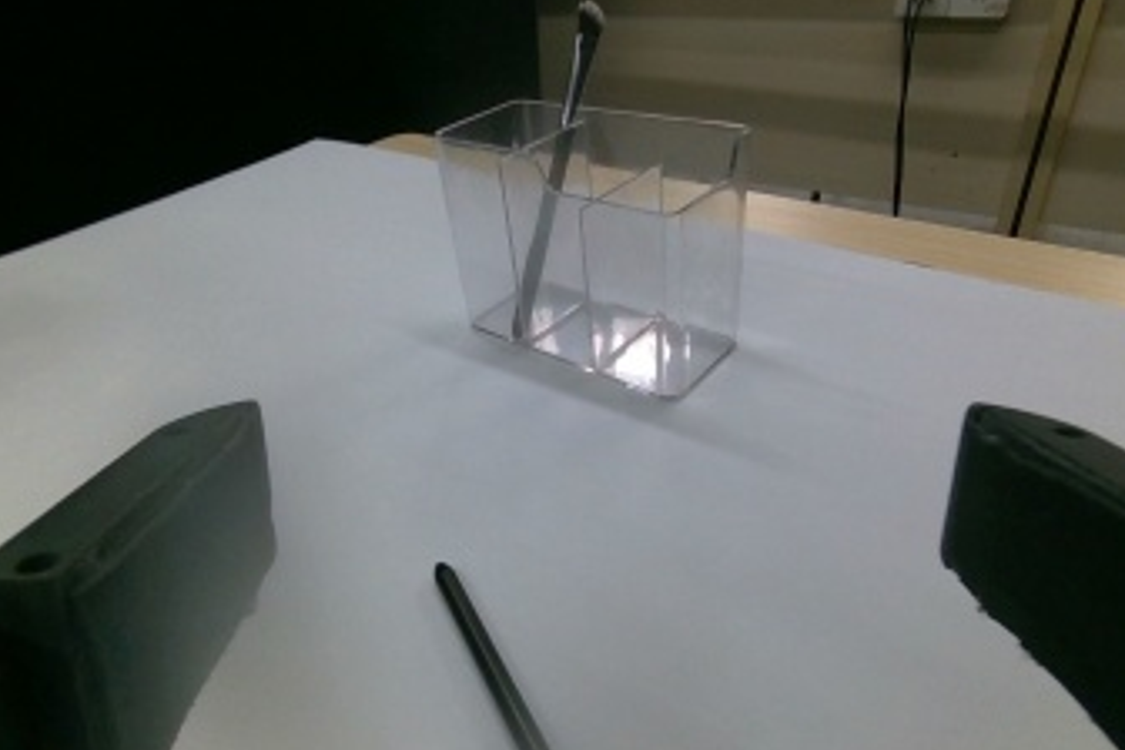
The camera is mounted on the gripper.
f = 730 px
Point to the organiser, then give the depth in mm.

column 607, row 249, 286mm

